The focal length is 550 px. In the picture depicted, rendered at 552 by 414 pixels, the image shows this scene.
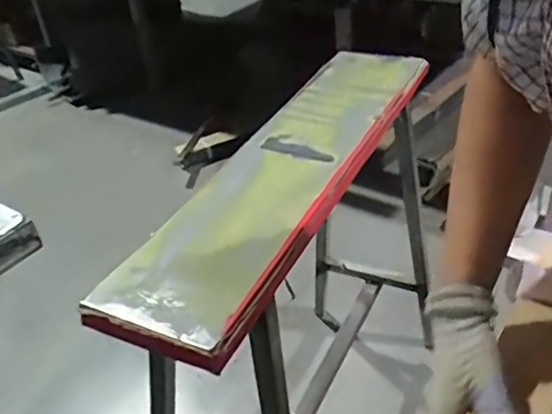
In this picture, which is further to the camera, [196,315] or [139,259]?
[139,259]

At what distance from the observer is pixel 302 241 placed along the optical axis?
2.297 feet

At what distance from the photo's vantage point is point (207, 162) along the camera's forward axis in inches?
103.00

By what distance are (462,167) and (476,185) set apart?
0.068 ft

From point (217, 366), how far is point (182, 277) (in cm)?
13.4

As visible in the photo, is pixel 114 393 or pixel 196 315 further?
pixel 114 393

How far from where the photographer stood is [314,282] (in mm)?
1611

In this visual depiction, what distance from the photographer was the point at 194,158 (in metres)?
2.56

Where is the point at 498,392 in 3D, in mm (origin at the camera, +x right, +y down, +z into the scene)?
(163, 136, 404)

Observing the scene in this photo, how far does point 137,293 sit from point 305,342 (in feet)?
3.44

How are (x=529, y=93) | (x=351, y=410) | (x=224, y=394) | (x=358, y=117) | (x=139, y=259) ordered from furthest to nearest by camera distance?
(x=224, y=394)
(x=351, y=410)
(x=358, y=117)
(x=139, y=259)
(x=529, y=93)

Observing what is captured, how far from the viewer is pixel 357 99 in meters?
1.01

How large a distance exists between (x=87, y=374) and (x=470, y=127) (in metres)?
1.51

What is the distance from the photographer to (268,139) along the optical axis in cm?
90.7

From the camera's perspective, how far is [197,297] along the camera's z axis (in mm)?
635

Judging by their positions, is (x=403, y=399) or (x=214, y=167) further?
(x=214, y=167)

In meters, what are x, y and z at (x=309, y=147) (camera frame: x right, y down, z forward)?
(0.054, -0.096, 0.890)

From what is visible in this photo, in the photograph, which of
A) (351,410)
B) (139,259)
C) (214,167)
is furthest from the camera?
(214,167)

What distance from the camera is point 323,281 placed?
5.335ft

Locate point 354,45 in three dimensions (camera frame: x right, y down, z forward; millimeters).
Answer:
(330, -681, 2324)

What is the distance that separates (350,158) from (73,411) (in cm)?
111.9

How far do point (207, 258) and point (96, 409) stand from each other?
102.2cm

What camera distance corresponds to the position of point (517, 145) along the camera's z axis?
1.578ft
